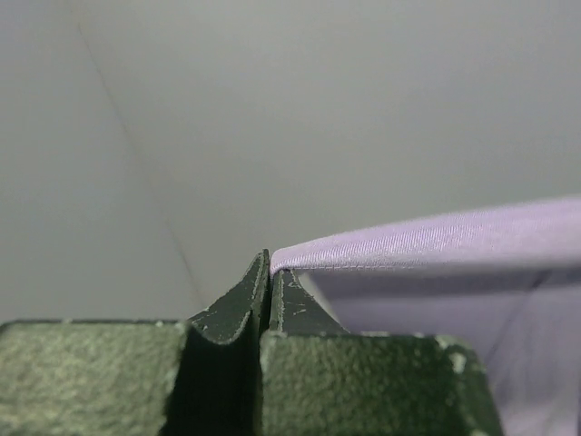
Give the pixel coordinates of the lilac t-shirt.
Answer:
(436, 238)

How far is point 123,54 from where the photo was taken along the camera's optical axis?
447 millimetres

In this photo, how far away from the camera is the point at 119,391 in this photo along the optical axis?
3.0 cm

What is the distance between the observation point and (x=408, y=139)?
0.53 m

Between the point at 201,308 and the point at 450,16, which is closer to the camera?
the point at 450,16

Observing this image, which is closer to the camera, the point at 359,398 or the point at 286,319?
the point at 359,398

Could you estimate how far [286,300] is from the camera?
0.09m

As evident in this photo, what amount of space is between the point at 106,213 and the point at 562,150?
664 millimetres

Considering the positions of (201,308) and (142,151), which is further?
(201,308)

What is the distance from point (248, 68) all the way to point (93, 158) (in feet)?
0.74

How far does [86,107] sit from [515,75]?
1.796ft

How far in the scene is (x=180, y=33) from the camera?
43.1 cm

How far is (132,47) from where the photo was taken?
44.2 centimetres

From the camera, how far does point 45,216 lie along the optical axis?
1.159ft

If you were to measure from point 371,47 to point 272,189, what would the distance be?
0.26 meters

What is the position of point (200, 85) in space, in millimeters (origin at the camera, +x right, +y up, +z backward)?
(-120, 181, -477)

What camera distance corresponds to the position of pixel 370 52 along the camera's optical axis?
0.44 m

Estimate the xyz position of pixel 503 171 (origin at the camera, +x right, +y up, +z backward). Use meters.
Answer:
(0.344, 0.079, -0.565)
